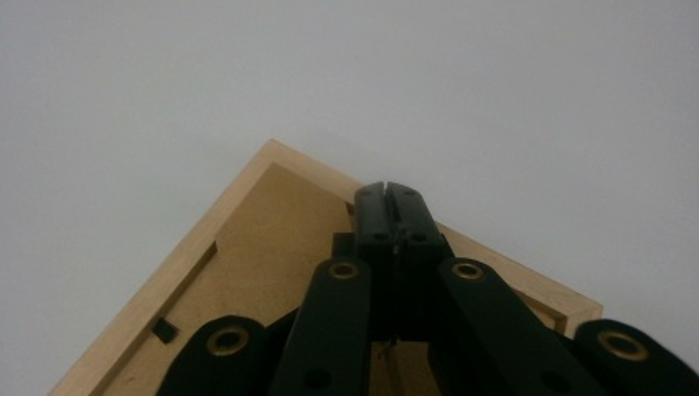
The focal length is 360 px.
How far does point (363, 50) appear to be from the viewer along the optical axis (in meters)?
0.20

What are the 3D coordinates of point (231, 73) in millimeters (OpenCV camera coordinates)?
(-61, -66, 186)

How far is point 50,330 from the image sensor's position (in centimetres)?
12.4

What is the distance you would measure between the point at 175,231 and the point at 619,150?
21.1cm

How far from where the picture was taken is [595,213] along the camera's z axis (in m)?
0.16

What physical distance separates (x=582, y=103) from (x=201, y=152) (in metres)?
0.20

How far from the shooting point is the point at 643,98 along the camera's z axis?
0.20 m

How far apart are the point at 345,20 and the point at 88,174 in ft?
0.52

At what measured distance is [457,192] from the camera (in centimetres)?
16.0

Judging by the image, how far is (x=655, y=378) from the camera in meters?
0.05

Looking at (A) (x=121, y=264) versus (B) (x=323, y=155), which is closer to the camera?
(A) (x=121, y=264)

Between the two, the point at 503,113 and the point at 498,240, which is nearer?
the point at 498,240

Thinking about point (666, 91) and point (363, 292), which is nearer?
point (363, 292)

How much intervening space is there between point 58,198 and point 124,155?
3.0 centimetres

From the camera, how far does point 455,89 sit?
7.47 inches

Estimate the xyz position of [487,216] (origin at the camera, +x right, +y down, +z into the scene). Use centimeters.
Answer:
(6.0, 0.8, 15.5)

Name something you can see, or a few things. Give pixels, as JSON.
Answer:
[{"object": "wooden board", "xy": [266, 248]}]

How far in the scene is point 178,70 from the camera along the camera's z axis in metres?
0.19
